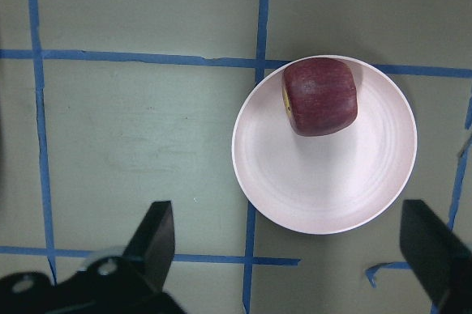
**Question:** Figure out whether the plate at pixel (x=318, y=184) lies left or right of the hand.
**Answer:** right

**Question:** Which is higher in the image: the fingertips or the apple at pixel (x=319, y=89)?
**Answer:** the apple at pixel (x=319, y=89)

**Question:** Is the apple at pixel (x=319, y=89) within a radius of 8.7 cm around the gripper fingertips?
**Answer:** no

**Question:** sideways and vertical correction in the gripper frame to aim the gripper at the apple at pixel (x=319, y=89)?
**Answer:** 0.039 m to the right, 0.026 m up

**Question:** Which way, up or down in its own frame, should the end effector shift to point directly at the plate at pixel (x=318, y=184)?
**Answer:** down

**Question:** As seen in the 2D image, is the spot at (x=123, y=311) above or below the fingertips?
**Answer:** below

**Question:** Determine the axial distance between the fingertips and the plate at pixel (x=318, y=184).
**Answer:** ~0.267 m

